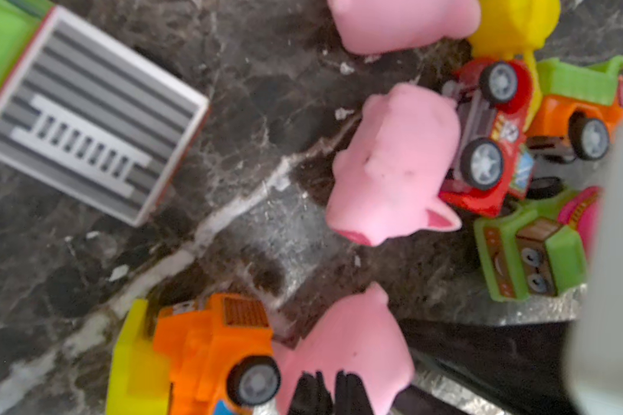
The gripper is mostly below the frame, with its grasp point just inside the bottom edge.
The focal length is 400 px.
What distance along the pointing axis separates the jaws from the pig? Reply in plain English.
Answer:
Looks like 1.7 cm.
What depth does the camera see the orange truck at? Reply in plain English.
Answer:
9.0 cm.
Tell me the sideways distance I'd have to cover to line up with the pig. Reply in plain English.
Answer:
It's 0.5 cm right.
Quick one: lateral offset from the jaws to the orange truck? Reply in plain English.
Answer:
Estimate: 2.9 cm left.
